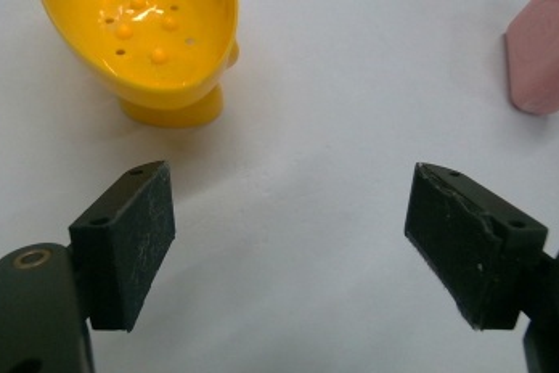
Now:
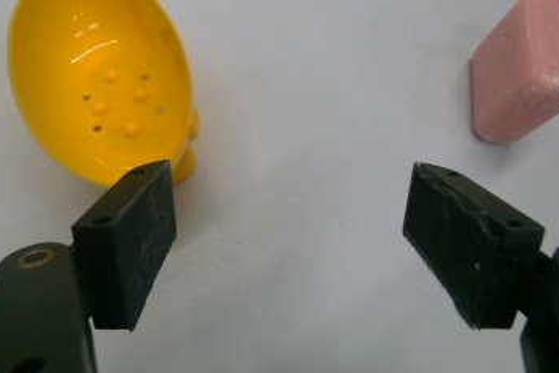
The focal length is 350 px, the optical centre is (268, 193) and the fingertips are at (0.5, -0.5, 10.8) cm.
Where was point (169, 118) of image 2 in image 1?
[200, 49]
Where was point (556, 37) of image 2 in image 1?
out of view
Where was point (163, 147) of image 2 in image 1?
[193, 76]
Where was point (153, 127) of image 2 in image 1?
[182, 57]
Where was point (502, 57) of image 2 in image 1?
[546, 21]
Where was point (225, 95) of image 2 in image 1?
[255, 43]
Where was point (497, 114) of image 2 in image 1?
[540, 79]
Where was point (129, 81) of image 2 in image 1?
[157, 9]
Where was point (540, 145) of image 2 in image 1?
out of view
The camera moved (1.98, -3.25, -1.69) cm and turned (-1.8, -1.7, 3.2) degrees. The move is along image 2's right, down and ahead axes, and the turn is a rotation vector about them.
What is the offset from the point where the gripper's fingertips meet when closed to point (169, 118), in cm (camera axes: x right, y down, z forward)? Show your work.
Match in image 1: (200, 49)
Lens distortion: small
With the camera's turn undone = (200, 49) rotated by (1.8, 1.7, -3.2) degrees = (202, 41)
Parallax in y = 41 - 118 = -77 px
Pixels from centre = 41 - 193 = -152 px
Depth = (focal length · move down - pixels from centre · move ahead) / parallax = (350 · (-3.25) - (-152) · (-1.69)) / (-77) = (-1137.5 - 256.88) / (-77) = -1394.38 / (-77) = 18.1 cm
Right of the camera = (x - centre x) · depth / focal length = (169 - 268) · 18.1 / 350 = -5.1 cm
Down from the camera = (y - centre y) · depth / focal length = (118 - 193) · 18.1 / 350 = -3.9 cm
Offset = (right, down, depth) - fingertips = (-5.1, -3.9, 18.1) - (0.5, -0.5, 10.8) = (-5.6, -3.4, 7.3) cm
If I closed now, would that point be between the fingertips? no
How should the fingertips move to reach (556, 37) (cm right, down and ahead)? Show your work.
Match in image 1: out of view, so can't triangulate
Estimated depth ≈ 19.1 cm
Right of the camera ≈ 15.9 cm
Down from the camera ≈ -8.6 cm
Offset = (right, down, depth) - fingertips = (15.9, -8.6, 19.1) - (0.5, -0.5, 10.8) = (15.4, -8.1, 8.3) cm
If I closed now, would that point be between the fingertips? no
